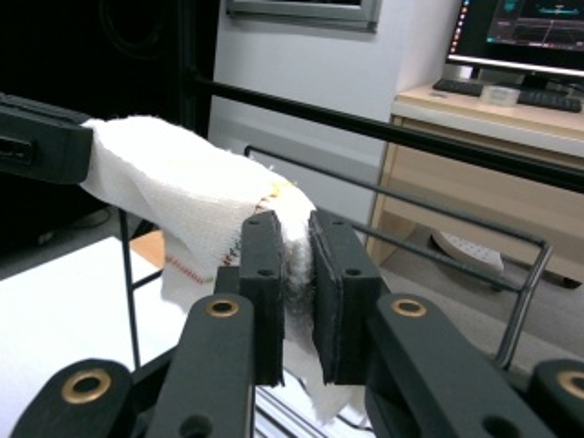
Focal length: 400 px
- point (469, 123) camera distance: 1.2m
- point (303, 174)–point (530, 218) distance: 0.8m
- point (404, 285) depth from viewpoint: 1.6m
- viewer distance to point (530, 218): 1.2m
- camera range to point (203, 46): 1.4m
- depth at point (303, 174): 1.6m
